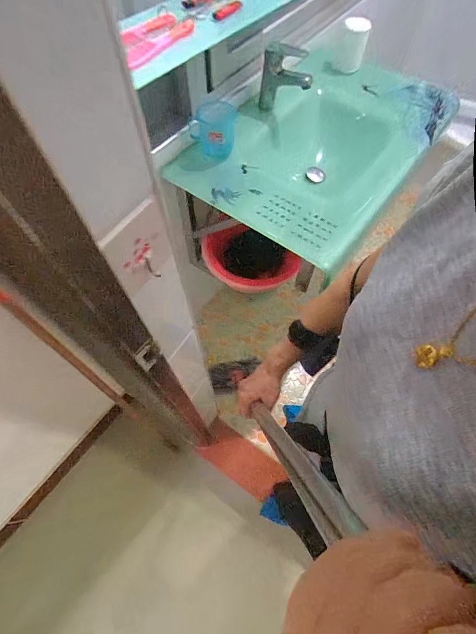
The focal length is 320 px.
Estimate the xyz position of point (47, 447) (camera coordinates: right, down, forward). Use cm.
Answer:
(-68.3, 46.7, 115.6)

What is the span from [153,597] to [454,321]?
5.320 ft

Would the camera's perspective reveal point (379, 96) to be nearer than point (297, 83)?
No

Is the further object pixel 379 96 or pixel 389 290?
pixel 379 96

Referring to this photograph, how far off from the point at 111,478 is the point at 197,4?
164.4 centimetres

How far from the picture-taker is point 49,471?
47.26 inches

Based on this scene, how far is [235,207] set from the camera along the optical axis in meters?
0.771

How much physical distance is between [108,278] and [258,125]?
0.880 metres

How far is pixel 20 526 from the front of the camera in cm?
130.7

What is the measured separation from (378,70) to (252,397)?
118.1 centimetres

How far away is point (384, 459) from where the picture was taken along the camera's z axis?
8.81 inches

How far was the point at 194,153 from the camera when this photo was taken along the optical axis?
0.847 m

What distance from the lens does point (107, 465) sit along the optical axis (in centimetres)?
143.1

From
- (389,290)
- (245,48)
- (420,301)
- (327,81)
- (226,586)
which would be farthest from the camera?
(226,586)

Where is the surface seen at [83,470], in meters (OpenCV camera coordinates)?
(-0.680, 0.675, 1.415)

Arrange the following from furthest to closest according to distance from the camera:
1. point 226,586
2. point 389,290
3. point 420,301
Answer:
point 226,586, point 389,290, point 420,301

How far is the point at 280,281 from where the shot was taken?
1015 mm

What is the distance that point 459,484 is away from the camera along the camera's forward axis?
0.184 metres

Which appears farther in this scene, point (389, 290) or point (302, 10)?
point (302, 10)

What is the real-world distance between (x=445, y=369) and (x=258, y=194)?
671mm

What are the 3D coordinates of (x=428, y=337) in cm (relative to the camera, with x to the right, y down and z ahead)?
(13.7, 1.5, 23.2)

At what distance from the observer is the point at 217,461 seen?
1.237 meters

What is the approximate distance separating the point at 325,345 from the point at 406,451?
299 millimetres
